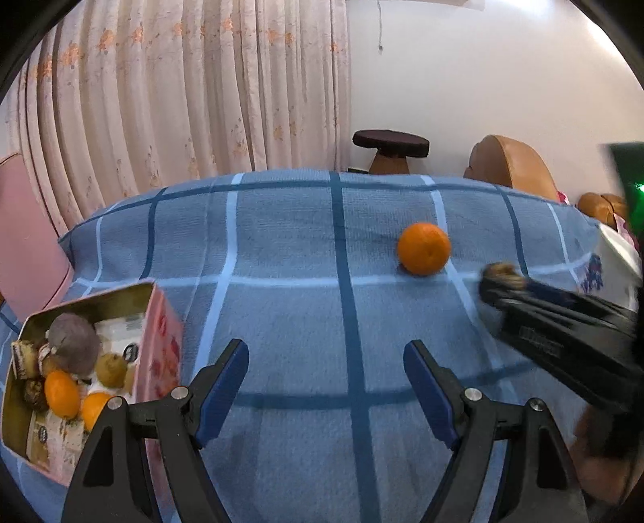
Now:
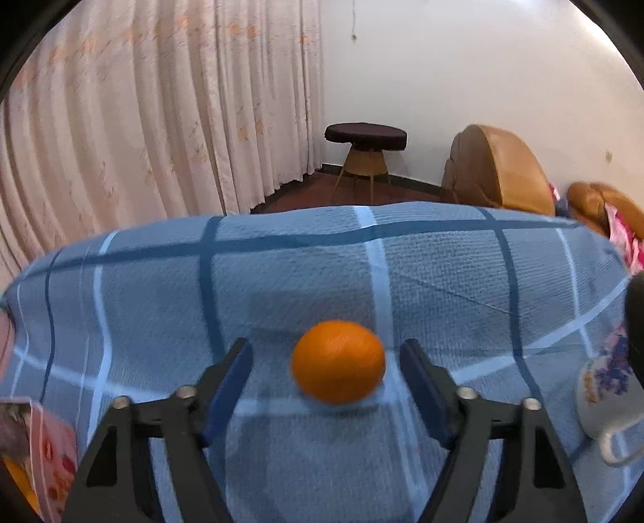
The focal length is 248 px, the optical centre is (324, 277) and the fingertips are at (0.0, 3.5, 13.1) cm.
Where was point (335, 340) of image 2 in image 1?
[426, 228]
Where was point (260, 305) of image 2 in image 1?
[373, 220]
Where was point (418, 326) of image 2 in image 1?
[463, 242]
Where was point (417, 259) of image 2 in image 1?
[459, 203]
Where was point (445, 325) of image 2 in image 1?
[478, 245]
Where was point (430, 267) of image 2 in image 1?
[466, 209]
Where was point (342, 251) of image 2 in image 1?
[418, 194]
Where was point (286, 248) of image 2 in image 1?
[386, 189]
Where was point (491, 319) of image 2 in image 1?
[504, 246]
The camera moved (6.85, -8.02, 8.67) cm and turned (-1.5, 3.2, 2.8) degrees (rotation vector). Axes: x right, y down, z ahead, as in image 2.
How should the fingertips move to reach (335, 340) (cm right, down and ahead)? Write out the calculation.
In image 1: (426, 228)
Lens distortion: too large to triangulate
Depth ≈ 11.1 cm
Right of the camera = (x - centre x) · depth / focal length = (335 - 324) · 11.1 / 248 = 0.5 cm
Down from the camera = (y - centre y) · depth / focal length = (340 - 277) · 11.1 / 248 = 2.8 cm
From the fingertips = (right, down, depth) - fingertips = (0.5, 2.8, 11.1) - (0.0, 3.5, 13.1) = (0.5, -0.7, -2.0) cm
Between the fingers? maybe
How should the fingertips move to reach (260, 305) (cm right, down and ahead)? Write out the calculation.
In image 1: (373, 220)
Lens distortion: small
Corrected for the turn = (373, 220) rotated by (1.5, -3.2, -2.8) degrees = (356, 212)
Shift in x = 356 - 260 = 96 px
Pixels from centre = 356 - 324 = 32 px
Depth = (focal length · move right - pixels from centre · move ahead) / shift = (248 · 6.85 - 32 · 8.67) / 96 = (1698.8 - 277.44) / 96 = 1421.36 / 96 = 14.8 cm
Right of the camera = (x - centre x) · depth / focal length = (260 - 324) · 14.8 / 248 = -3.8 cm
Down from the camera = (y - centre y) · depth / focal length = (305 - 277) · 14.8 / 248 = 1.7 cm
From the fingertips = (right, down, depth) - fingertips = (-3.8, 1.7, 14.8) - (0.0, 3.5, 13.1) = (-3.8, -1.8, 1.7) cm
Between the fingers? no
